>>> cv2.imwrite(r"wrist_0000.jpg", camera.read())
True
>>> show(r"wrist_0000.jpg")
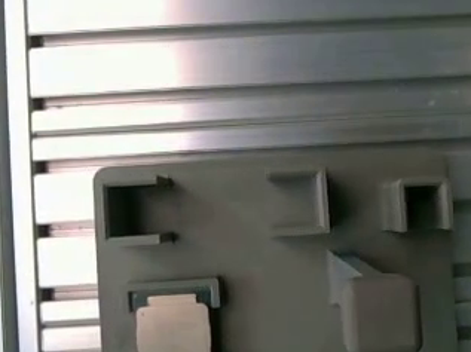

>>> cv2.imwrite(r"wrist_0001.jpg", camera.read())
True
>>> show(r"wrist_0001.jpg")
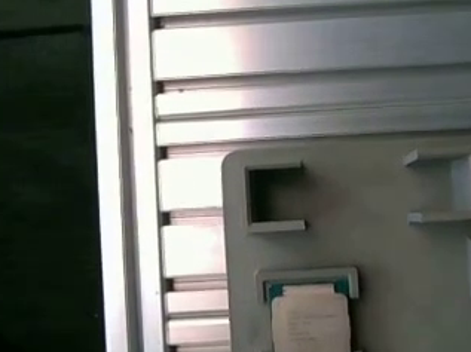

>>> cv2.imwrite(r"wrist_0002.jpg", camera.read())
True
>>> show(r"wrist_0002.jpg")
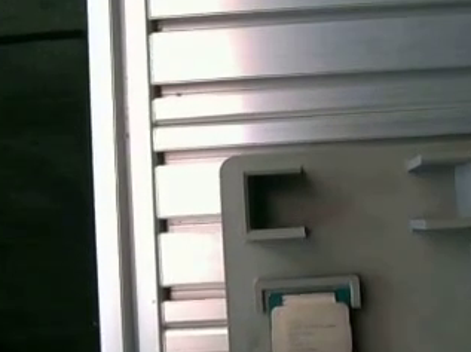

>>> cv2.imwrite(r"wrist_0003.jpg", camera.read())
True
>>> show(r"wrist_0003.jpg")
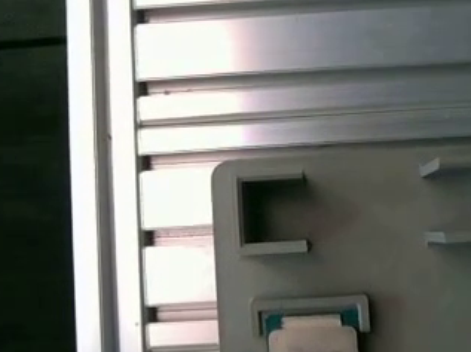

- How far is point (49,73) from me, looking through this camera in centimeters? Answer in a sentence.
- The camera is 122.7 cm from point (49,73).
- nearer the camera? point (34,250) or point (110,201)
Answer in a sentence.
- Point (110,201) is nearer.
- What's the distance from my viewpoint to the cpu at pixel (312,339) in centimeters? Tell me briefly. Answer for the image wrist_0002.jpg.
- Roughly 31.6 cm.
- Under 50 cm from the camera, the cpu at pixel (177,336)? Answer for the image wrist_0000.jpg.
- Yes
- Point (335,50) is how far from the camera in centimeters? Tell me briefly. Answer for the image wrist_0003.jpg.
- Roughly 31.2 cm from the viewpoint.
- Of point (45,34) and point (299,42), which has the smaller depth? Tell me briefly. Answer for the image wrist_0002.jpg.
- Looks like point (299,42).
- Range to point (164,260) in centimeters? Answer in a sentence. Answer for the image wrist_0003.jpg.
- It's roughly 31.3 cm from the lens.
